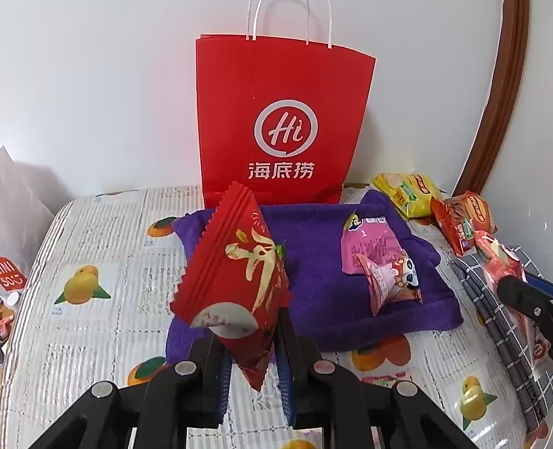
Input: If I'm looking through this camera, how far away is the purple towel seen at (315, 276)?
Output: Estimated at 35.4 centimeters.
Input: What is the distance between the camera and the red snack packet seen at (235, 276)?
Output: About 7.6 centimeters from the camera.
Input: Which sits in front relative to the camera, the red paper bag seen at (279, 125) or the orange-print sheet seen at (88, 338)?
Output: The orange-print sheet is nearer.
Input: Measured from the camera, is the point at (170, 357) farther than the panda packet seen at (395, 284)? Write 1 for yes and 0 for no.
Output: 0
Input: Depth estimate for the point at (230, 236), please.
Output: Roughly 8.0 centimeters.
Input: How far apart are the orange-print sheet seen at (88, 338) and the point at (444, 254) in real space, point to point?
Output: It comes to 56.3 centimeters.
